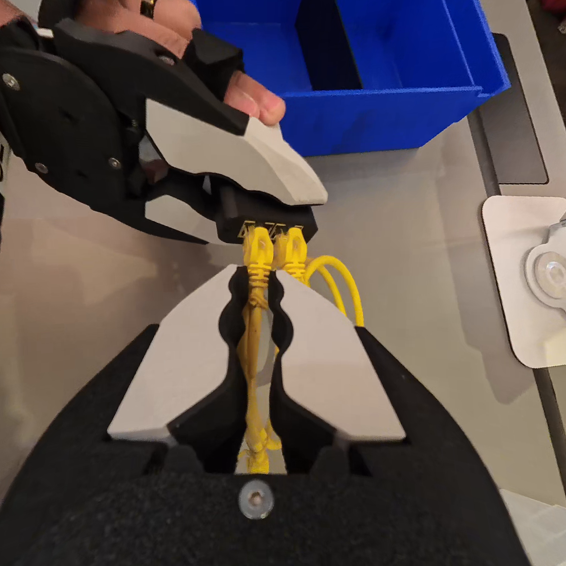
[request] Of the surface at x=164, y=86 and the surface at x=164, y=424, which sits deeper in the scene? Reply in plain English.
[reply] I'd go with the surface at x=164, y=86.
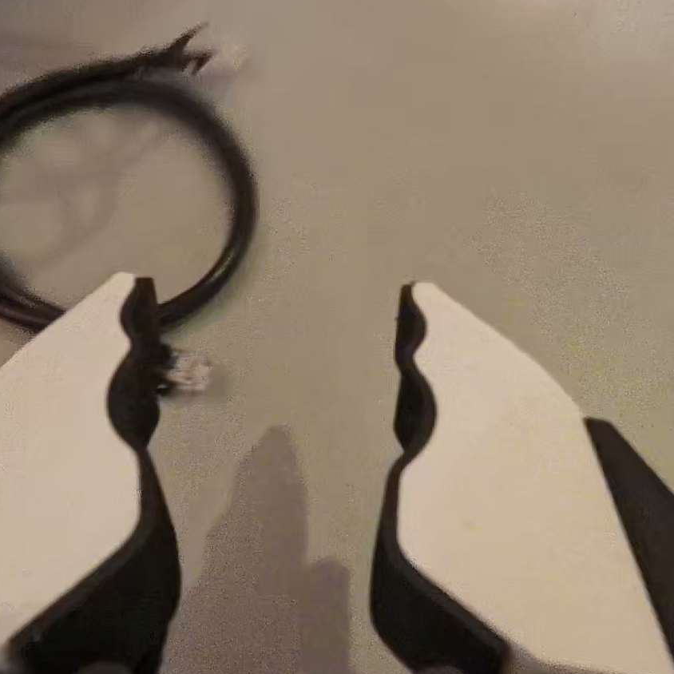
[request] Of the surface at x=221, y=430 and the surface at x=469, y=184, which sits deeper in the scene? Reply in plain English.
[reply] I'd go with the surface at x=469, y=184.
